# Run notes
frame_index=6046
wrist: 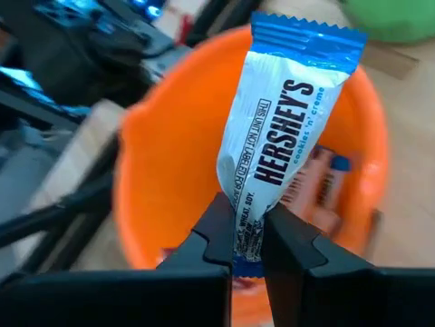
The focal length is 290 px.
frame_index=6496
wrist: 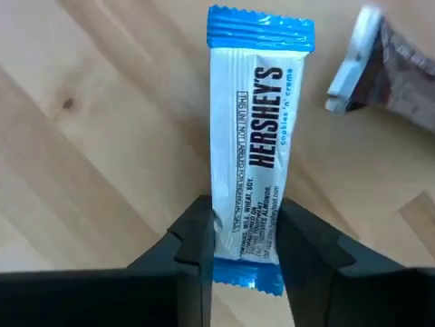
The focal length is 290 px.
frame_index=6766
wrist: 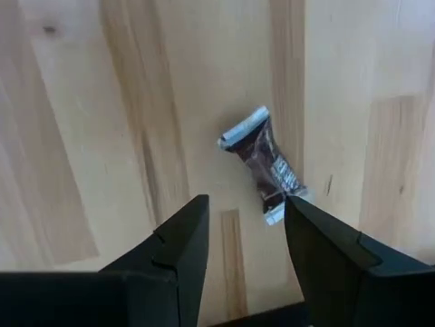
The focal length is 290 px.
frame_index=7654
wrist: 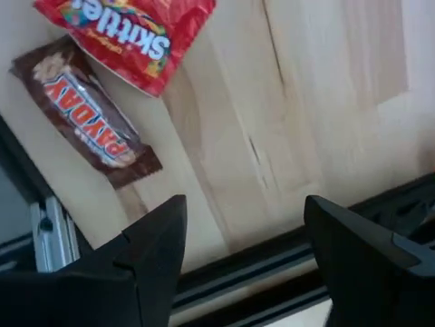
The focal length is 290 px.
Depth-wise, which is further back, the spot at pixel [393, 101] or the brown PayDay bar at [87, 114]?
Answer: That's the spot at pixel [393, 101].
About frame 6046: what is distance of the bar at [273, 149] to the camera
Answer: It's about 3.4 in away.
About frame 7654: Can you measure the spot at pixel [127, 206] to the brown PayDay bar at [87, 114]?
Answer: Straight line: 3.1 in.
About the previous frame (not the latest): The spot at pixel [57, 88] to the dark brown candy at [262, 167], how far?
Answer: ~4.3 in
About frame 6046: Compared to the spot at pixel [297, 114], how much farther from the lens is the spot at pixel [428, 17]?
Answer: That's about 5.0 in.
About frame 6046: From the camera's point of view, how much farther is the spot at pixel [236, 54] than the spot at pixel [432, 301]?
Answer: About 6.2 in.
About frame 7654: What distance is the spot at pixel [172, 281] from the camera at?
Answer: Around 3.5 in.
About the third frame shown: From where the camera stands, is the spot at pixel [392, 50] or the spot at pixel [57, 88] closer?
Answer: The spot at pixel [57, 88].
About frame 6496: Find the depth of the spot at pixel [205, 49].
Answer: It's 3.4 in away.
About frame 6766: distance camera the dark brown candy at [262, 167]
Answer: The dark brown candy at [262, 167] sits about 6.3 in away.
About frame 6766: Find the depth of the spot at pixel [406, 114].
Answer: 7.2 in, roughly.
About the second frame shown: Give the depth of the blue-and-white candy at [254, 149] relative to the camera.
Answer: The camera is 3.3 in from the blue-and-white candy at [254, 149].
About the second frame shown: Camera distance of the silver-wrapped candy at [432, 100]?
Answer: 3.0 in or so.
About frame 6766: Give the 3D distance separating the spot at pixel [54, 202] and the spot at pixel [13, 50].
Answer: About 3.0 in.
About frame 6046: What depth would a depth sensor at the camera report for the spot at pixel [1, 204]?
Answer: It's about 101.0 in away.
